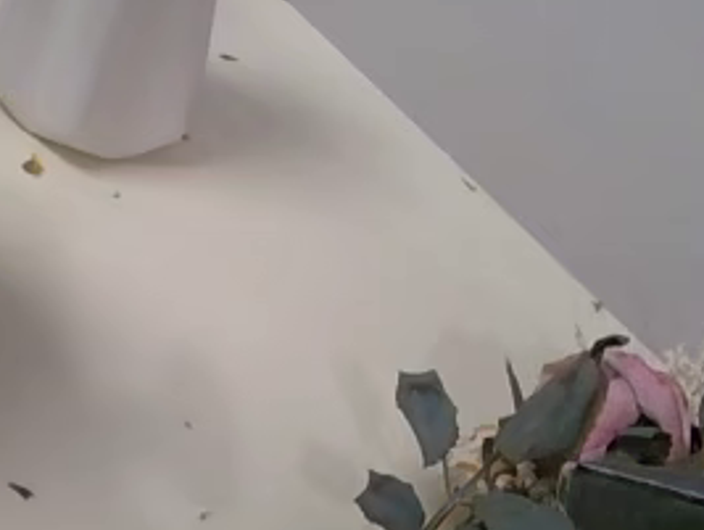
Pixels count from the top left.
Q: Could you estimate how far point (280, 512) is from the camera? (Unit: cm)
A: Maybe 27.4 cm.
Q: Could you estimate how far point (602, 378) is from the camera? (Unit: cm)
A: Maybe 25.3 cm.
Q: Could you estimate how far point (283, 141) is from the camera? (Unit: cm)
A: Maybe 39.4 cm.
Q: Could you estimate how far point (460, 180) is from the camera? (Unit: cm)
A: Maybe 42.0 cm.
